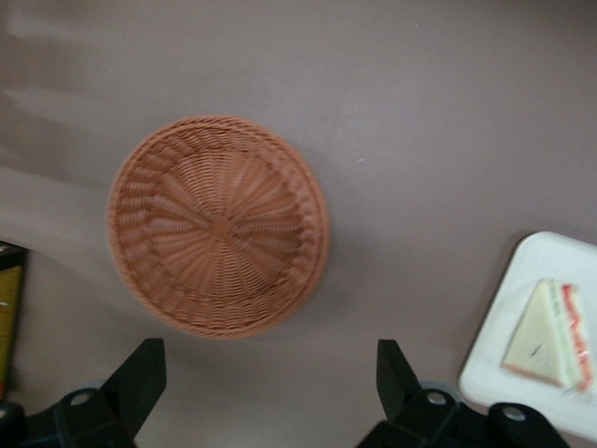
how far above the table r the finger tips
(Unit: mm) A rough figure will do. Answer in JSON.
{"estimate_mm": 355}
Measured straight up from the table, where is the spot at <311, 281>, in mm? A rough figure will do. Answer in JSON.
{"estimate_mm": 52}
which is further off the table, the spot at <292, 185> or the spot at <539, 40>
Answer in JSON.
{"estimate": "spot at <292, 185>"}
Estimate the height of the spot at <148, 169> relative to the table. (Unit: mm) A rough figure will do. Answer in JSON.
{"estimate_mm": 37}
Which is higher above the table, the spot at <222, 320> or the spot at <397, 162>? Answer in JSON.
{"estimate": "spot at <222, 320>"}
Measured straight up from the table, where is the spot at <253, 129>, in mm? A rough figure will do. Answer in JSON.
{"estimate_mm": 58}
